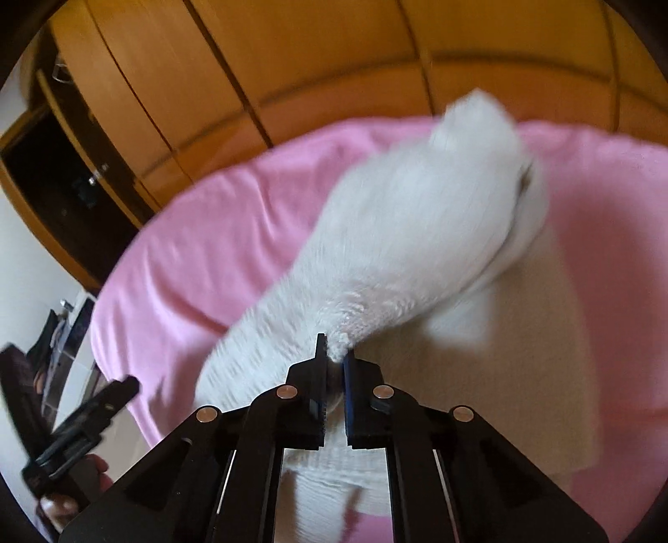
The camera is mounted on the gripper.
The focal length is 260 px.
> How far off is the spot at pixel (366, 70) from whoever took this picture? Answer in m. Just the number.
0.341
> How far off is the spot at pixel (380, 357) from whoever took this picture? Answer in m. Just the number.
0.160
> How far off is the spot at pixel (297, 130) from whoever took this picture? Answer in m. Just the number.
0.494
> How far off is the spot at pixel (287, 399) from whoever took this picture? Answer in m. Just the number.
0.075
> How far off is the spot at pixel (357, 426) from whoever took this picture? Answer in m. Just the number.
0.069
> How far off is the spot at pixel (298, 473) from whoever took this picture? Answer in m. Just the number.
0.125
